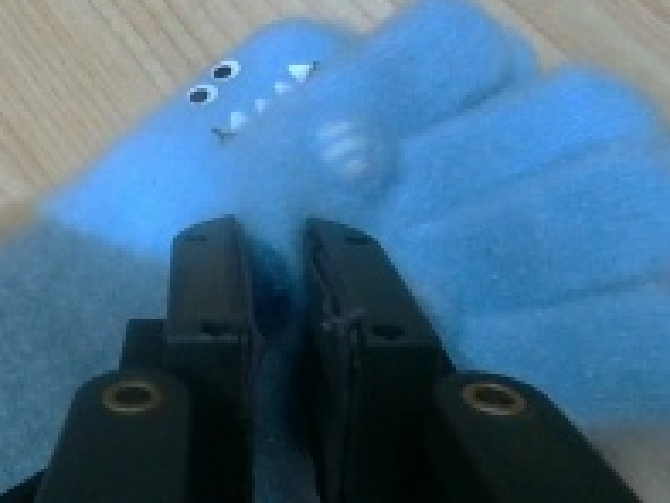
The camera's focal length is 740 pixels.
[request] Given 1.8 inches, is the spot at pixel [443, 154] nearer the camera than that?
[reply] no
[request] Given 7 inches, is the spot at pixel [637, 256] nearer the camera than that?
[reply] yes
[request] Given 8 inches, is the spot at pixel [573, 297] nearer the camera than that?
[reply] yes
[request] Given 1.7 inches, is the spot at pixel [120, 460] nearer the camera than that?
[reply] no
